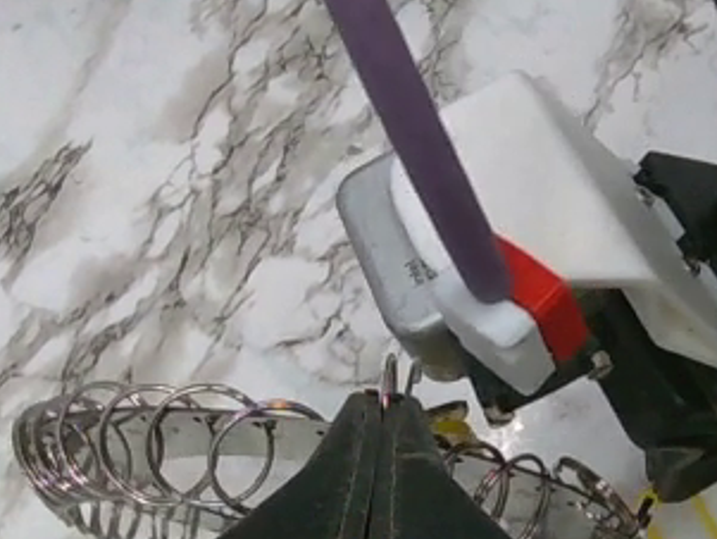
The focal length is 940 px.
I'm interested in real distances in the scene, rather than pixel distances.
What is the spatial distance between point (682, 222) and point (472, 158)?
0.061 metres

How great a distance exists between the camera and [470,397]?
1.149 feet

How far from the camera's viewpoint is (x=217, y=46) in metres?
0.439

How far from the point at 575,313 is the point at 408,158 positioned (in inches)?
1.75

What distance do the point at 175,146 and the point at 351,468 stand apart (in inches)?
12.85

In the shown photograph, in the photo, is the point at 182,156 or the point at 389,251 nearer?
the point at 389,251

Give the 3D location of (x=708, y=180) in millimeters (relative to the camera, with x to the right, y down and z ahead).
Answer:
(85, -22, 221)

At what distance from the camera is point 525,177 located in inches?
6.45

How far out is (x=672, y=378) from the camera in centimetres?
19.0

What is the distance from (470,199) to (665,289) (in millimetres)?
48

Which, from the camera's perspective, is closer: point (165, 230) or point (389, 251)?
point (389, 251)

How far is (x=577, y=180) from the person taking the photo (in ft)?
0.528

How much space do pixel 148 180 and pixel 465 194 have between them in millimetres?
293

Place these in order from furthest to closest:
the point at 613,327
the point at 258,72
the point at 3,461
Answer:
the point at 258,72, the point at 3,461, the point at 613,327

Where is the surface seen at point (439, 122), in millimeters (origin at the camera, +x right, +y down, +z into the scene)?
(11, -20, 130)

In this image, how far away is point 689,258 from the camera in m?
0.192

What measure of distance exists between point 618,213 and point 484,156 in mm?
26

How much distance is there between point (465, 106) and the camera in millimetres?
174

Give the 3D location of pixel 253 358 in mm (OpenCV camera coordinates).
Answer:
(-40, 35, 367)

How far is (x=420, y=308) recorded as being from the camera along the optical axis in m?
0.157

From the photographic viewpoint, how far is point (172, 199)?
0.404 m

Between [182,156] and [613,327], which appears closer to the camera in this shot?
[613,327]

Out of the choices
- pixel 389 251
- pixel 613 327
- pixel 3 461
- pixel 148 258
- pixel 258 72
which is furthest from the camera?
pixel 258 72
